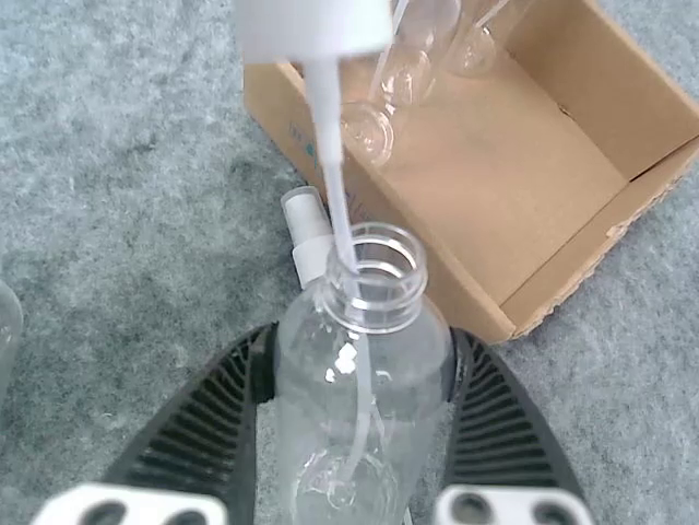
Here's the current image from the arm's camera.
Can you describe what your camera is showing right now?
A clear, open bottle is held between two dark ribbed gripper fingers, with a white spray pump's tube reaching down into its neck. Behind it, an open brown cardboard box with some clear items in one corner sits on a mottled grey surface. A white spray top lies beside the box.
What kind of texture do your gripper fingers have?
Ridged, with parallel ribs
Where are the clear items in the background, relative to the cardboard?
Inside the open cardboard box
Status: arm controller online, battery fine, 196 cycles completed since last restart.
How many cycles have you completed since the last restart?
196 cycles
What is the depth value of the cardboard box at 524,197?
Depth: 26.3 cm.
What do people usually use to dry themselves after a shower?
A towel
